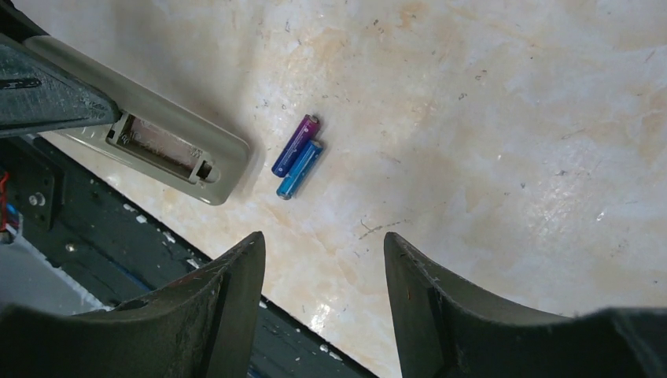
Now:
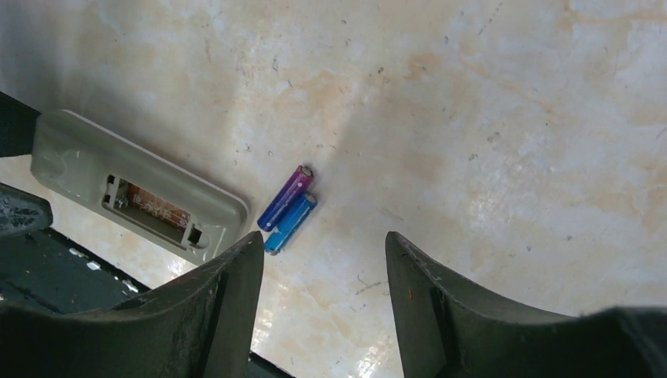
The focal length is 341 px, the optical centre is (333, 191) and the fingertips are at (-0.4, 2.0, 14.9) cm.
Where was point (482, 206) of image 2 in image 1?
[474, 144]
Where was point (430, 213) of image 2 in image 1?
[425, 154]
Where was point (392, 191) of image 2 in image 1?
[389, 135]
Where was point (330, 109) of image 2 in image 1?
[334, 62]
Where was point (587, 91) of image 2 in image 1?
[569, 22]
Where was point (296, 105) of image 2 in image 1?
[305, 61]
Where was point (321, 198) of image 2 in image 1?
[327, 145]
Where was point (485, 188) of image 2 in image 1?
[476, 126]
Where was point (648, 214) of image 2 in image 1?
[644, 143]
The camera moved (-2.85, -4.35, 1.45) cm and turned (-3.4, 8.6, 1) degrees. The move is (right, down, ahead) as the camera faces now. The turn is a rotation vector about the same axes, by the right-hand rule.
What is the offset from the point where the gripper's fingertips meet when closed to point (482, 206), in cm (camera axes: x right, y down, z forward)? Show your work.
Same point in image 1: (474, 144)
Lens distortion: small
Without the rotation = (474, 144) rotated by (3.4, -8.6, -1) degrees = (417, 124)
Parallax in y = 124 - 206 = -82 px
Pixels from centre = 124 - 191 = -67 px
Depth = (focal length * move down - pixels from centre * move ahead) / parallax = (341 * (-4.35) - (-67) * 1.45) / (-82) = (-1483.35 - (-97.15)) / (-82) = -1386.2 / (-82) = 16.9 cm
Right of the camera = (x - centre x) * depth / focal length = (482 - 333) * 16.9 / 341 = 7.4 cm
Down from the camera = (y - centre y) * depth / focal length = (206 - 191) * 16.9 / 341 = 0.7 cm
From the fingertips = (right, down, depth) - fingertips = (7.4, 0.7, 16.9) - (-0.4, 2.0, 14.9) = (7.8, -1.3, 2.0) cm
Between the fingers? no
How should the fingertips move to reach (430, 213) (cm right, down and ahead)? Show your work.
Same point in image 1: (425, 154)
Lens distortion: small
Without the rotation = (425, 154) rotated by (3.4, -8.6, -1) degrees = (372, 134)
Parallax in y = 134 - 213 = -79 px
Pixels from centre = 134 - 191 = -57 px
Depth = (focal length * move down - pixels from centre * move ahead) / parallax = (341 * (-4.35) - (-57) * 1.45) / (-79) = (-1483.35 - (-82.65)) / (-79) = -1400.7 / (-79) = 17.7 cm
Right of the camera = (x - centre x) * depth / focal length = (430 - 333) * 17.7 / 341 = 5.0 cm
Down from the camera = (y - centre y) * depth / focal length = (213 - 191) * 17.7 / 341 = 1.1 cm
From the fingertips = (right, down, depth) - fingertips = (5.0, 1.1, 17.7) - (-0.4, 2.0, 14.9) = (5.4, -0.9, 2.8) cm
Between the fingers? no
